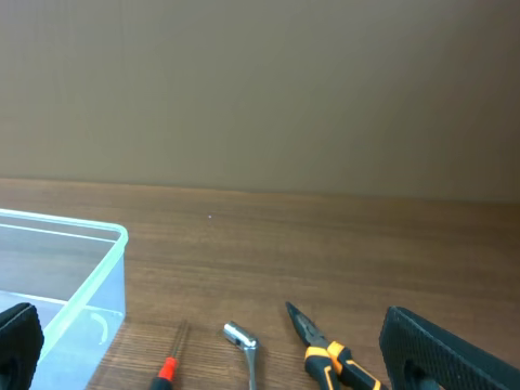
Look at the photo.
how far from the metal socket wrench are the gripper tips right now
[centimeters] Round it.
Estimated at 24 cm.

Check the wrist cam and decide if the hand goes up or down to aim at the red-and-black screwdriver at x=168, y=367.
Direction: down.

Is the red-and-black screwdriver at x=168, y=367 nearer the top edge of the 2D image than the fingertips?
No.

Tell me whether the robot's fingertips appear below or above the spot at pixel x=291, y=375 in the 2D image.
The robot's fingertips appear above the spot at pixel x=291, y=375 in the 2D image.

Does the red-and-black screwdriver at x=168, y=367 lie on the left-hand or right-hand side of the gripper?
Left, I think.

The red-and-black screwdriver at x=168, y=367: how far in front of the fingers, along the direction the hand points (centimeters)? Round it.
Something like 13 cm.

